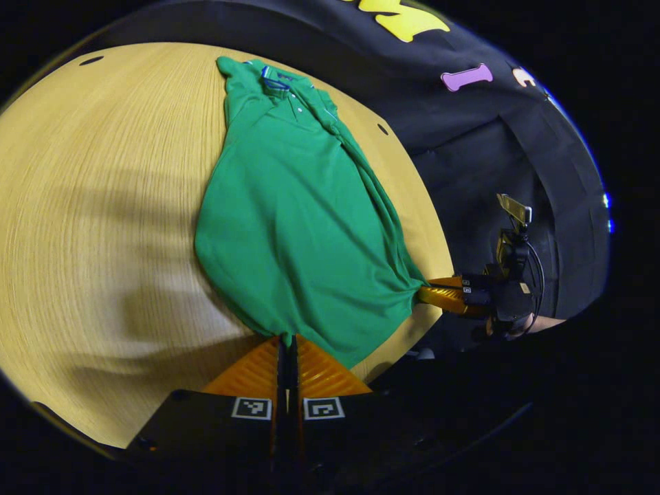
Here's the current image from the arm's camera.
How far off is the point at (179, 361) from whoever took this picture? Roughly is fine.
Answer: 98 mm
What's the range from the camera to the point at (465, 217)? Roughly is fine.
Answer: 952 mm
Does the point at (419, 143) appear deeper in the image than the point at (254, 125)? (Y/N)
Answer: Y
